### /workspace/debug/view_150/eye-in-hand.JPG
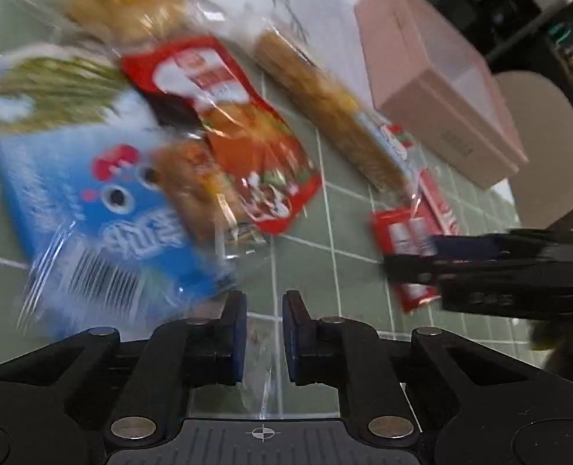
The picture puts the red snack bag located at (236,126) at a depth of 8.9 in.
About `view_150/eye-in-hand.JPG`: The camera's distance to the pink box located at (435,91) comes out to 14.0 in.
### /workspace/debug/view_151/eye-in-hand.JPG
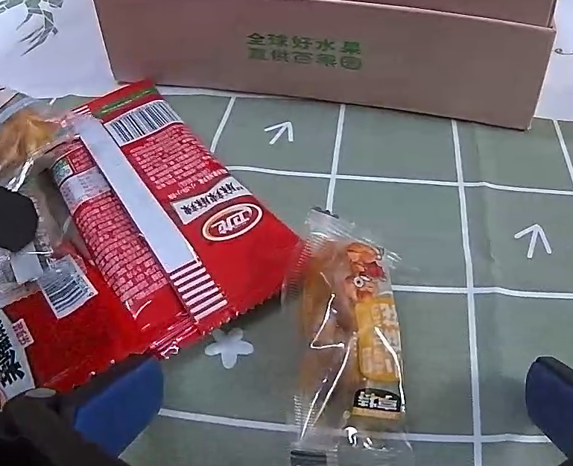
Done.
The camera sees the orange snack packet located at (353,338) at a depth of 5.7 in.
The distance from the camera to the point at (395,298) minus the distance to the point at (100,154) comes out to -1.5 in.
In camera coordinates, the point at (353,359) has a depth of 5.7 in.
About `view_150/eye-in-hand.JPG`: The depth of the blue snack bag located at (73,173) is 6.1 in.
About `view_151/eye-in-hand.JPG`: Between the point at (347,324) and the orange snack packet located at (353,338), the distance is 0.2 in.
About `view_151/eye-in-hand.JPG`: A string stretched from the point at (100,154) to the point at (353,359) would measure 5.0 in.
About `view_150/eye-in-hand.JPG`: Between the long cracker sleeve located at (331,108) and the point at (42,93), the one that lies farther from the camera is the long cracker sleeve located at (331,108).
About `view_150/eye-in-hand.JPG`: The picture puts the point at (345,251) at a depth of 10.6 in.
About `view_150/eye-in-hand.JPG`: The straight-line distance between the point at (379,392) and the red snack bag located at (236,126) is 7.0 in.
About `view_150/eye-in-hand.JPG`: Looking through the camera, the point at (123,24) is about 7.6 in away.
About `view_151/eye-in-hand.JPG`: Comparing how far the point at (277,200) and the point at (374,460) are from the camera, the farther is the point at (277,200).
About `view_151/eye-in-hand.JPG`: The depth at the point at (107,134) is 8.6 in.
